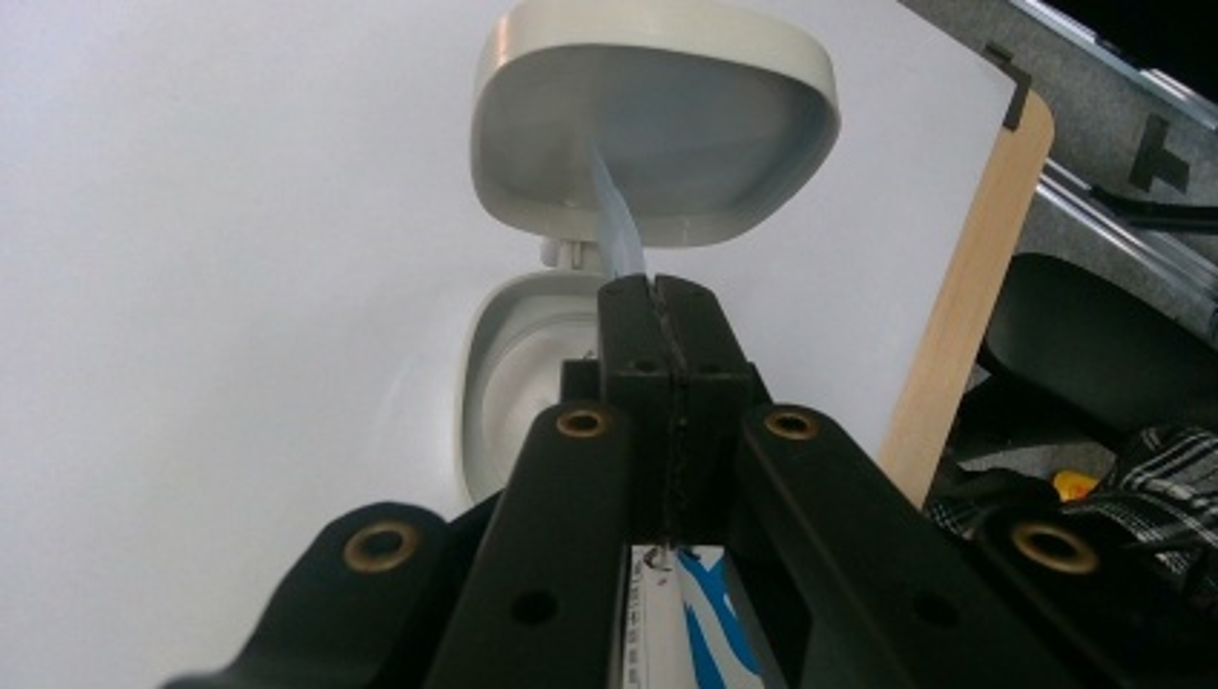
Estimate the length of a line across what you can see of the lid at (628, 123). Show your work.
Actual size ~ 7.2 cm
Endpoints: (475, 123), (837, 123)
Size in the image = 837 - 475 = 362 px
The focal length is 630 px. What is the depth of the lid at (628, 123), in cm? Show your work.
Distance = focal length * actual size / size in the image = 630 * 7.2 / 362 = 12.5 cm
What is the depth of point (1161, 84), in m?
1.30
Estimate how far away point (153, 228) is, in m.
0.25
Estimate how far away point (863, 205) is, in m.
0.33
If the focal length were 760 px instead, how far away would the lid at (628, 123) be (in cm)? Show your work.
Distance = focal length * actual size / size in the image = 760 * 7.2 / 362 = 15.1 cm
